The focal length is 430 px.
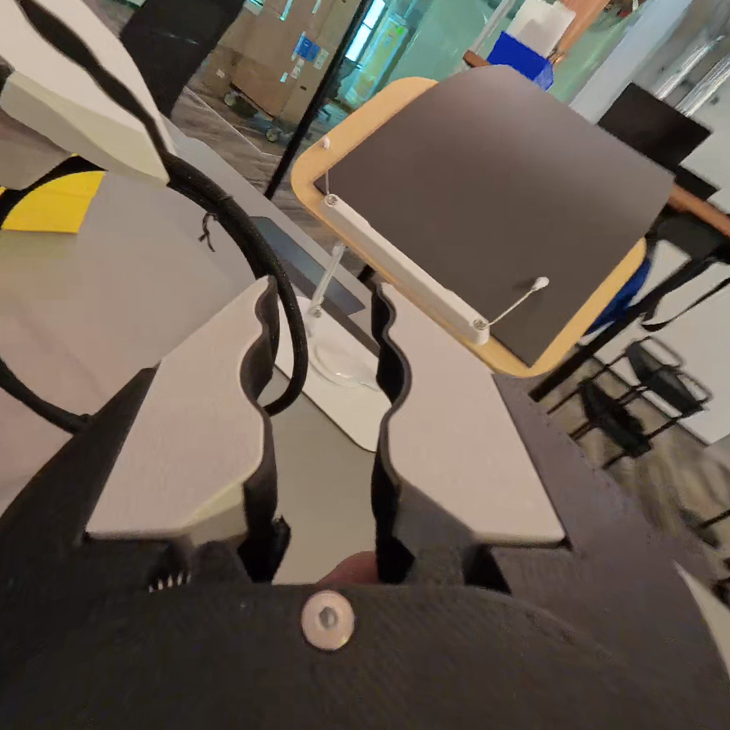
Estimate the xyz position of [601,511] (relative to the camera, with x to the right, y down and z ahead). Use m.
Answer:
(0.036, 0.022, 0.073)

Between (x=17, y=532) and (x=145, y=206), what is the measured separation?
1.970ft

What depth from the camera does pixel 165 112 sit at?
106.4 cm

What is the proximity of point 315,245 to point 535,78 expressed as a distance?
124.7cm

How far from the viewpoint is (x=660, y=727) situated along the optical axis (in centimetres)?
4.9

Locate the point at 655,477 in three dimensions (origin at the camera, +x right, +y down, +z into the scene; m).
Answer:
(1.880, 0.711, 3.116)

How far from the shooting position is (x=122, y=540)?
0.061 meters

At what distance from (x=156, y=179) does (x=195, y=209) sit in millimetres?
524

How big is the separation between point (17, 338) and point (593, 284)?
522 millimetres

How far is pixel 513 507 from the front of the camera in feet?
0.234

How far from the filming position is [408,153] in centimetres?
45.9

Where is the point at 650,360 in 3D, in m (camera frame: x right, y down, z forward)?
(1.201, -0.039, 1.976)

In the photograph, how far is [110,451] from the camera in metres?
0.072

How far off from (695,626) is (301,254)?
2.359ft

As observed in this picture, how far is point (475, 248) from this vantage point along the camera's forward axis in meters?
0.438

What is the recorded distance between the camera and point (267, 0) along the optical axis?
3.285 metres

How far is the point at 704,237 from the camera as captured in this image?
1463 mm

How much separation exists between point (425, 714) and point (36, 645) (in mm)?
45
